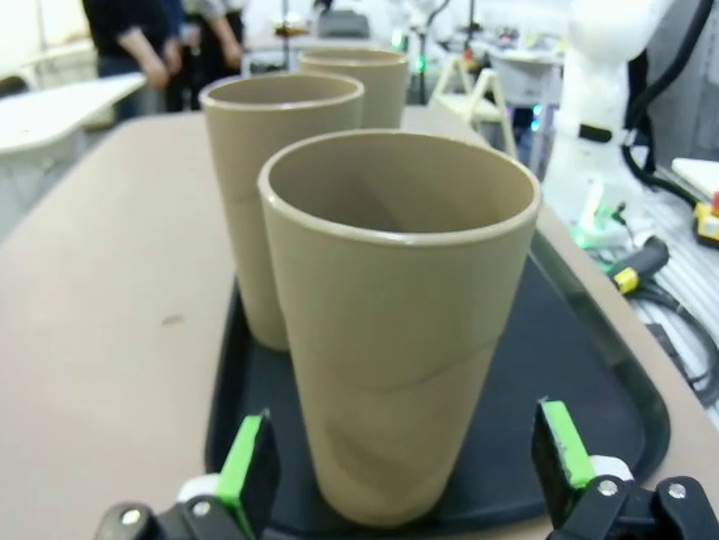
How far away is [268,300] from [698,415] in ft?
0.927

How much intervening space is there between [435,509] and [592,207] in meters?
0.613

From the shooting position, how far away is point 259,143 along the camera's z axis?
210mm

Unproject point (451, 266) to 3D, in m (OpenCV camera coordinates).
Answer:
(0.021, -0.001, 0.108)

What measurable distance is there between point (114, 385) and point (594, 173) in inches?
27.99

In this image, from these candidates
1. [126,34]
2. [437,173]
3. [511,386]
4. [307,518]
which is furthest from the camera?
[126,34]

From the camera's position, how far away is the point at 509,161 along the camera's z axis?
15.1 centimetres

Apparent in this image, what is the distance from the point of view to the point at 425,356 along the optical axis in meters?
0.125

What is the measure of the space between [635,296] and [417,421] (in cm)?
57.2

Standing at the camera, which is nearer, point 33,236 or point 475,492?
point 475,492

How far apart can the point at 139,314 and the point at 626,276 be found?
1.862 feet

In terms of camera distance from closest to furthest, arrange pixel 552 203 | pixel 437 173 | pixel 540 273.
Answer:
pixel 437 173 → pixel 540 273 → pixel 552 203

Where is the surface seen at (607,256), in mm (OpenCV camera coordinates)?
(378, -19, 661)

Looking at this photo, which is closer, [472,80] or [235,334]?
[235,334]

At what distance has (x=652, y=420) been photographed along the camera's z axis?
23.6cm

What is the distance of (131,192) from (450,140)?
456 mm

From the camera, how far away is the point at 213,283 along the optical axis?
36.3 cm

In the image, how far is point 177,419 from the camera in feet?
0.828

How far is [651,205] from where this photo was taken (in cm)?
83.8

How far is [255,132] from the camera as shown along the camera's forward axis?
20.7 cm

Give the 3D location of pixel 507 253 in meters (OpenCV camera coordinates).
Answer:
(0.037, -0.004, 0.115)

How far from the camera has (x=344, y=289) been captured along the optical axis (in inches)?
4.52

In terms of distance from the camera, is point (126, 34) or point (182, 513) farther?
point (126, 34)
